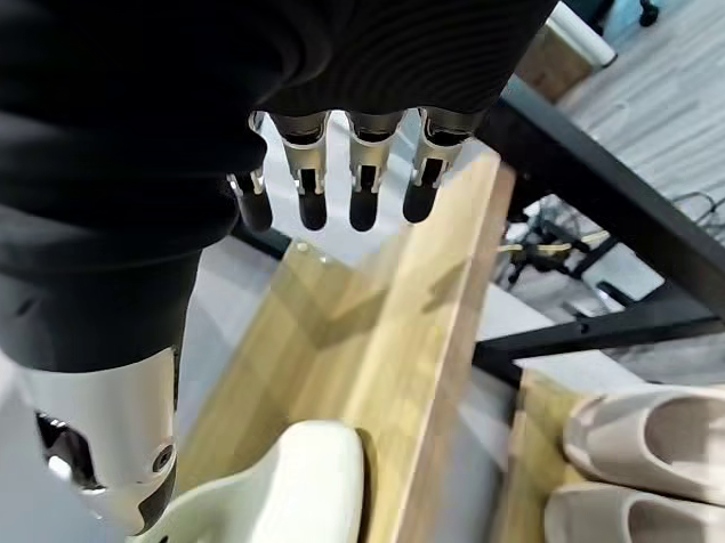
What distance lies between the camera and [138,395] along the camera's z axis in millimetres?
65

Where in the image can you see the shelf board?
(397, 306)

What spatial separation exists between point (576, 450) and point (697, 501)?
10.7cm

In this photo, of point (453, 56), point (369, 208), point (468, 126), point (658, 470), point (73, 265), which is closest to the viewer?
point (73, 265)

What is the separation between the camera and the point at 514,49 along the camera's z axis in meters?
0.075

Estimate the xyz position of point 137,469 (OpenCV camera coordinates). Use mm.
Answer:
(-48, 42, 73)

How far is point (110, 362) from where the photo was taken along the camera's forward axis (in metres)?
0.058

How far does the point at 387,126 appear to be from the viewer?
0.119 m

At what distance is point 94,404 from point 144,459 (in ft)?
0.065

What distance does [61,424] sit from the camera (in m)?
0.061

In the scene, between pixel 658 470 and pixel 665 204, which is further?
pixel 658 470

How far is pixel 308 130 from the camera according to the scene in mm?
125

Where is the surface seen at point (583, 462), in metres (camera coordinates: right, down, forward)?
(0.223, 0.193, 0.366)

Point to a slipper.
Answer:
(287, 487)

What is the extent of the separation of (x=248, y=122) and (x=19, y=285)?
0.137 ft

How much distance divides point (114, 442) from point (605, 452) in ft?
1.324

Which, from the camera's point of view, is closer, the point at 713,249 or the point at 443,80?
the point at 443,80

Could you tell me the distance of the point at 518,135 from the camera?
0.183 m

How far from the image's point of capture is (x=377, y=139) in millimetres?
134
